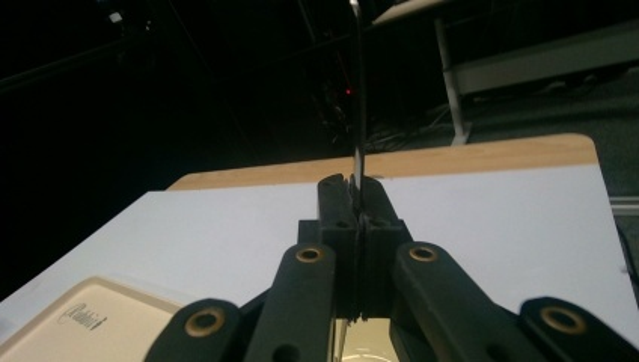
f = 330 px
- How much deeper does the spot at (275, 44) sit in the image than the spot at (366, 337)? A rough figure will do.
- around 1.3 meters
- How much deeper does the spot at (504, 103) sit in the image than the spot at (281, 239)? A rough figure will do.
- around 1.4 meters
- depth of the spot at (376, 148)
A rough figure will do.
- around 2.0 meters
